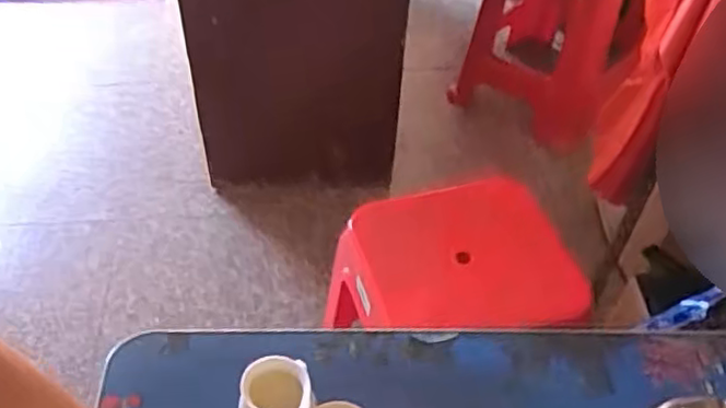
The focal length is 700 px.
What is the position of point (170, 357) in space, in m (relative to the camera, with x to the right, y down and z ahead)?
(-0.202, 0.160, 0.704)

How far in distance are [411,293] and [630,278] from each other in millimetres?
420

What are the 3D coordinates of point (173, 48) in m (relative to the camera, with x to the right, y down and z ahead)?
(-0.621, -0.500, 2.296)

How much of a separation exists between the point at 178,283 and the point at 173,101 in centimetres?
65.4

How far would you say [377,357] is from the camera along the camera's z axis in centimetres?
69.4

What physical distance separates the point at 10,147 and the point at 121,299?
3.533 feet

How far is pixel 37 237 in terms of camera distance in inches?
68.64

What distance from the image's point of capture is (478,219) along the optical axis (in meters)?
1.163

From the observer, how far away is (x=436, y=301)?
119.7 cm

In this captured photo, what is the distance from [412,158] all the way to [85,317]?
128.1cm

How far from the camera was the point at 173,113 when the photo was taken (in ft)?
6.890

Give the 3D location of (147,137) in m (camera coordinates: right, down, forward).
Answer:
(-0.635, -0.195, 2.033)

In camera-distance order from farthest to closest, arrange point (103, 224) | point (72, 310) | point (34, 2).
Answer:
point (34, 2) → point (103, 224) → point (72, 310)

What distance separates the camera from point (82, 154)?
201.1cm

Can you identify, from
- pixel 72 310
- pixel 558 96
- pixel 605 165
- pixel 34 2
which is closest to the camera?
pixel 605 165

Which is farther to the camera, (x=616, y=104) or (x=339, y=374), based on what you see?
(x=616, y=104)

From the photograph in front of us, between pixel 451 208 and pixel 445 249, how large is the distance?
6.9 centimetres

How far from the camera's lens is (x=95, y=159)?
199.0 cm

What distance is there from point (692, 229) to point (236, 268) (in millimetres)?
973

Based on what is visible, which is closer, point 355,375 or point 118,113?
point 355,375

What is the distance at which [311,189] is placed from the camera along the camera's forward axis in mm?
1840

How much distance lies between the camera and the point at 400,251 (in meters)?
1.199

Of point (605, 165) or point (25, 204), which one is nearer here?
point (605, 165)
